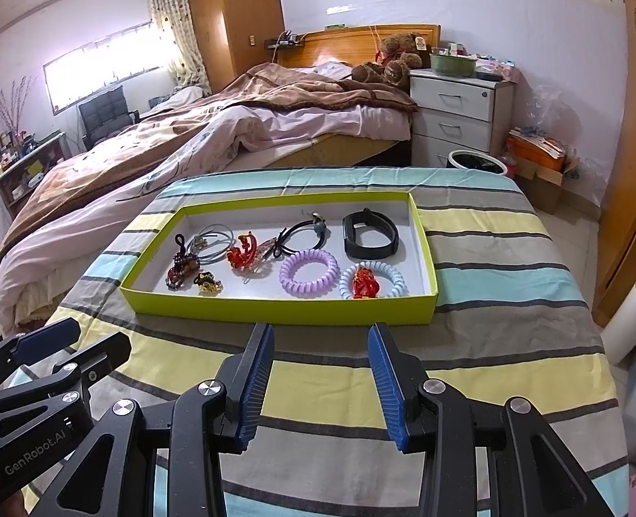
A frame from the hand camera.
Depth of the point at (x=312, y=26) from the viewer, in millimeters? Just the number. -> 1816
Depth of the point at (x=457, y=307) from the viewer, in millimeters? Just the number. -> 219
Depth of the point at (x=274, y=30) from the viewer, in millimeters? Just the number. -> 1954
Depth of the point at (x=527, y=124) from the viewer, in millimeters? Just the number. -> 1088
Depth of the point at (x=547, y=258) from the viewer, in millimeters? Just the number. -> 240
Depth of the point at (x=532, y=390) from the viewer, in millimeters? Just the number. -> 151
